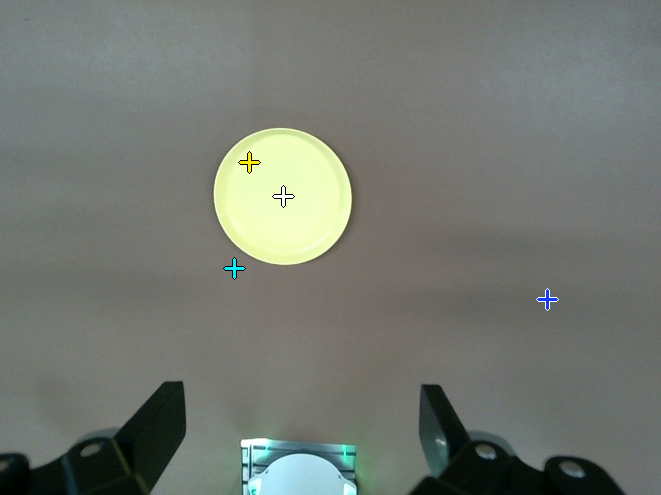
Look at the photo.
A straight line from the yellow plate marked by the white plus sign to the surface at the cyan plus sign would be 5 inches long.
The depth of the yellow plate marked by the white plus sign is 22 inches.
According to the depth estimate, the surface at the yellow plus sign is 21 inches from the camera.
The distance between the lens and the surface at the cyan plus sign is 23 inches.
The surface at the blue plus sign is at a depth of 23 inches.
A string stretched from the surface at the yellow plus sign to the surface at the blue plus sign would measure 19 inches.
